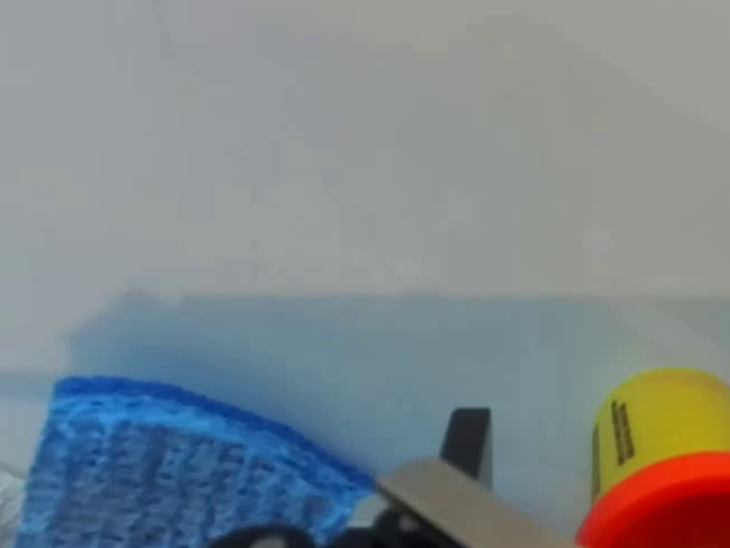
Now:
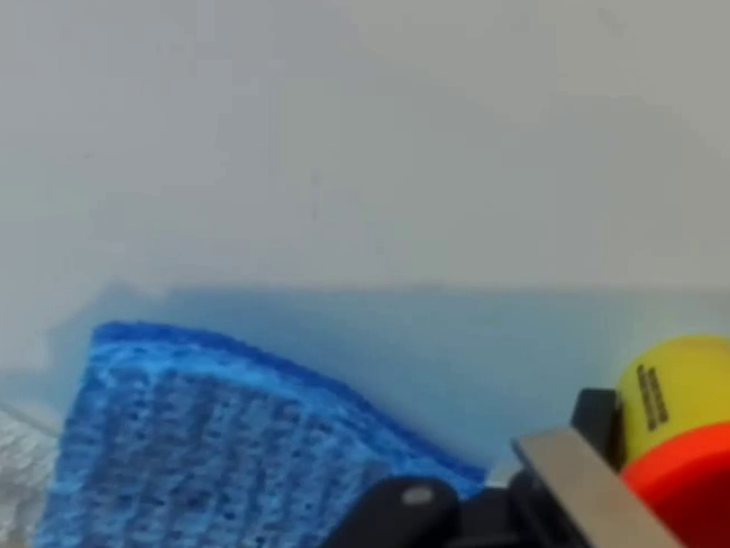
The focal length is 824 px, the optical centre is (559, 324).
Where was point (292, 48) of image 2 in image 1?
[228, 130]
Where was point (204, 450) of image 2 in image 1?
[158, 491]
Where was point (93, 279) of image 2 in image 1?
[55, 335]
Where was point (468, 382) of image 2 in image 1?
[402, 420]
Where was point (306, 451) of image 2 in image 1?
[250, 489]
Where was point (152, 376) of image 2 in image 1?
[107, 427]
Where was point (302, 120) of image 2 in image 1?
[240, 192]
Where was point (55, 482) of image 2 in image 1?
[22, 523]
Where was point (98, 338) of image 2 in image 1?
[58, 393]
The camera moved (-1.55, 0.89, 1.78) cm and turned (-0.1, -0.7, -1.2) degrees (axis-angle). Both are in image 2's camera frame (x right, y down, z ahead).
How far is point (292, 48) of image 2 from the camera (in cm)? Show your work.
Match in image 1: (228, 130)
Lens distortion: small
Without the rotation = (228, 130) rotated by (0.1, 0.7, 1.2) degrees = (244, 123)
Parallax in y = 123 − 48 = 75 px
Pixels from centre = 123 − 324 = -201 px
Depth = (focal length × move down − pixels from centre × move ahead) ÷ parallax = (824 × 0.89 − (-201) × 1.78) ÷ 75 = (733.36 − (-357.78)) ÷ 75 = 1091.14 ÷ 75 = 14.5 cm
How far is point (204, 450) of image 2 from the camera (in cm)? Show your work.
Match in image 1: (158, 491)
Lens distortion: small
Without the rotation = (158, 491) rotated by (0.1, 0.7, 1.2) degrees = (167, 480)
Parallax in x = 167 − 204 = -37 px
Pixels from centre = 167 − 559 = -392 px
Depth = (focal length × move right − pixels from centre × move ahead) ÷ parallax = (824 × (-1.55) − (-392) × 1.78) ÷ (-37) = (-1277.2 − (-697.76)) ÷ (-37) = -579.44 ÷ (-37) = 15.7 cm
